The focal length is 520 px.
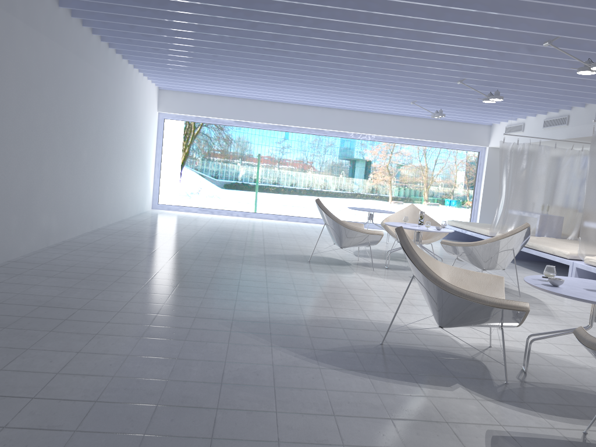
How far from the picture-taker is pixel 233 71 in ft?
25.5

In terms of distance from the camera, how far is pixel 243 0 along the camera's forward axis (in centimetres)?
466

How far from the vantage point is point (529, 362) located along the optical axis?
3.20 m

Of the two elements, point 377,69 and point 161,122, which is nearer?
point 377,69

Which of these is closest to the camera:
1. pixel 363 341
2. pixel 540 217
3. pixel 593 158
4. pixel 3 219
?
pixel 363 341

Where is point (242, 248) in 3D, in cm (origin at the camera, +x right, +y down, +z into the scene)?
(-72, 32, 667)

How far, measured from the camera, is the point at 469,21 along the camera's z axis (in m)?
4.48

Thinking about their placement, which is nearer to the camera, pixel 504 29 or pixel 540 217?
pixel 504 29

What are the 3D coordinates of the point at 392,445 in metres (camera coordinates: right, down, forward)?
(0.37, 0.87, 2.02)

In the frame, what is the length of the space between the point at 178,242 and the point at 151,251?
2.76ft

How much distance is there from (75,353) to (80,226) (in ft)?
13.7

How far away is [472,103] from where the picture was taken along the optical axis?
8.80 m

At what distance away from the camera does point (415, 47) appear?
5.51 metres

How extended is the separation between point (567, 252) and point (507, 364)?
151 inches

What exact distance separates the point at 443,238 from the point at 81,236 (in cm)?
702

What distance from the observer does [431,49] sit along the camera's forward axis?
18.1 feet

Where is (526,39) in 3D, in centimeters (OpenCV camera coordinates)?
(216, -174, 489)

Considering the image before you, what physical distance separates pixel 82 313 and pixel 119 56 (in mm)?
5276

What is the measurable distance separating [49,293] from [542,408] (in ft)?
10.5

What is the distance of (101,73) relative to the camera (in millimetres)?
6728

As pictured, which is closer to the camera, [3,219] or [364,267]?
[3,219]

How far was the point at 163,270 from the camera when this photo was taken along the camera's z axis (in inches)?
191

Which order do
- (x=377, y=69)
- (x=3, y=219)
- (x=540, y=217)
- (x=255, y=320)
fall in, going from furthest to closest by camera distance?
(x=540, y=217) > (x=377, y=69) > (x=3, y=219) > (x=255, y=320)
